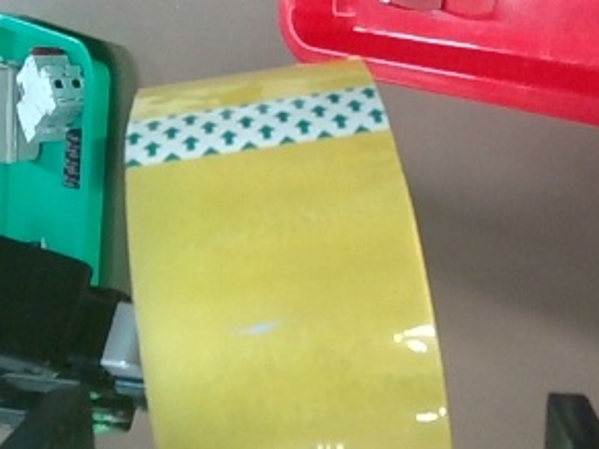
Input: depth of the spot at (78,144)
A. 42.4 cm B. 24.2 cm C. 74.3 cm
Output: C.
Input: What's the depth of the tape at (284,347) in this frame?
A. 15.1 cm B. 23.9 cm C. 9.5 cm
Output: A.
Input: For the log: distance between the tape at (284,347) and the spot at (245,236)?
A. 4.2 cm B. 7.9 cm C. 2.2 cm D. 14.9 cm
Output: C.
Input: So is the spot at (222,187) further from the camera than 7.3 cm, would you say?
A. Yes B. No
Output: A.
